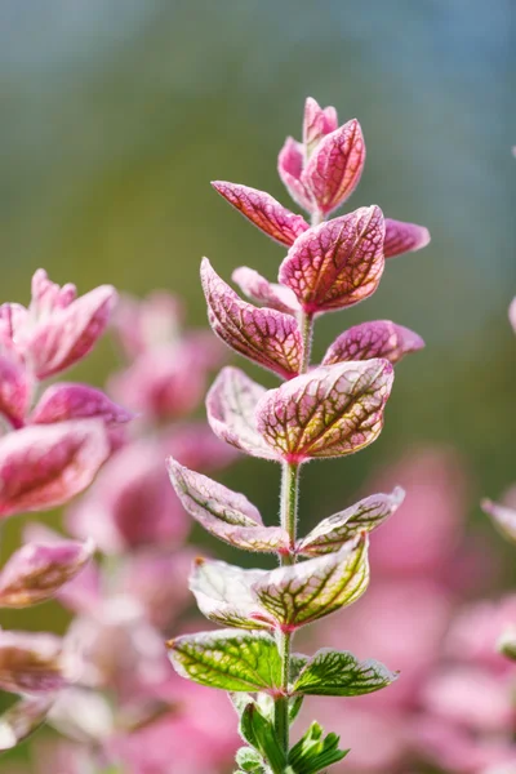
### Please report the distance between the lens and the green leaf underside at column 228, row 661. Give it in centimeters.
33.1 cm

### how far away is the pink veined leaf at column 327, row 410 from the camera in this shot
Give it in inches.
13.2 in

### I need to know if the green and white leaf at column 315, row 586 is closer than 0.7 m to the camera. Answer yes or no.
yes

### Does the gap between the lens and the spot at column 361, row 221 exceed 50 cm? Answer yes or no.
no

